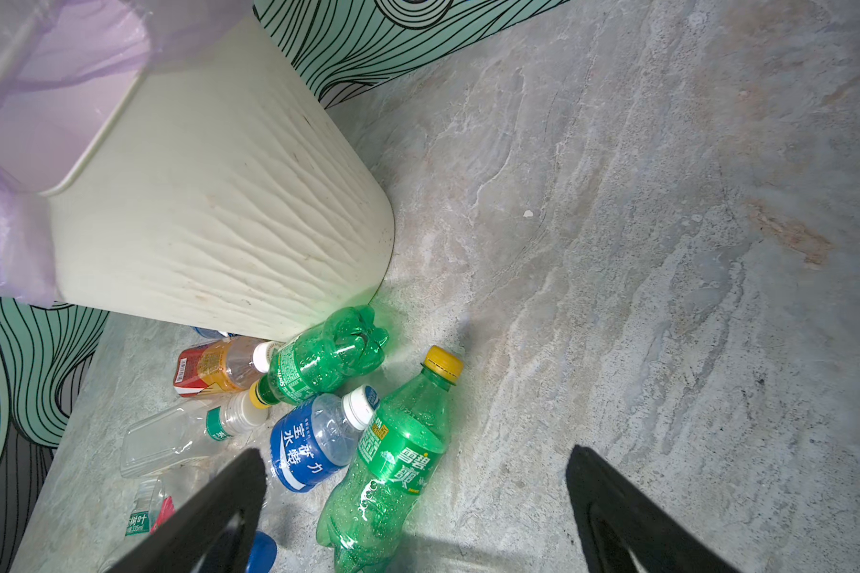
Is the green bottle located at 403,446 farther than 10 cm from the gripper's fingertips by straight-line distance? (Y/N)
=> Y
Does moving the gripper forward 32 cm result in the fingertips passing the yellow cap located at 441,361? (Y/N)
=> Y
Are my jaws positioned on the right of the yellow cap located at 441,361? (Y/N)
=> N
